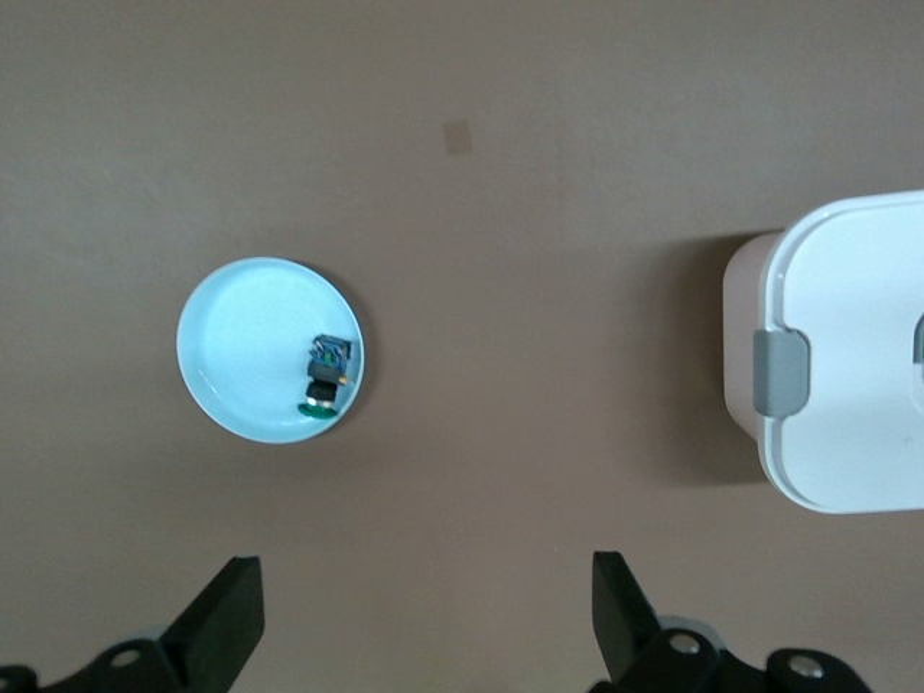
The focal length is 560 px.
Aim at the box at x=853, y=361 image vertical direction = up
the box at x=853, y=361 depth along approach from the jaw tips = 239 mm
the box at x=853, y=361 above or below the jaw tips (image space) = above
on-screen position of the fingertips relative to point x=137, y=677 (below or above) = above
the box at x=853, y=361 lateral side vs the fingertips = right
